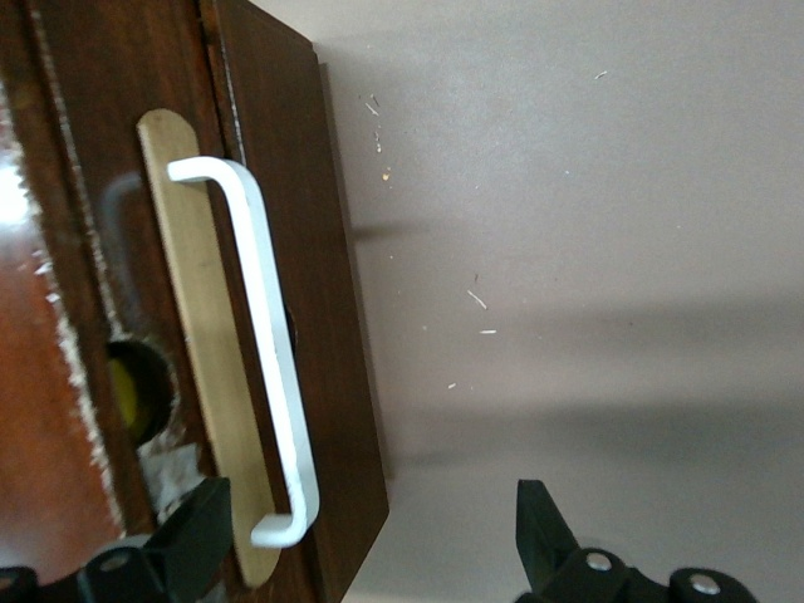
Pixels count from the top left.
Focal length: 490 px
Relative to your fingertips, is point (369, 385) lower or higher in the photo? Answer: Higher.
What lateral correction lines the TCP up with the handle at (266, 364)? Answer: Left by 44 millimeters.
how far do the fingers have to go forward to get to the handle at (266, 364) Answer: Around 30 millimeters.
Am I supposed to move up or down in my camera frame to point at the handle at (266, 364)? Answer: Up.
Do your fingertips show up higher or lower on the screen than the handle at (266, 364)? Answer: Lower.
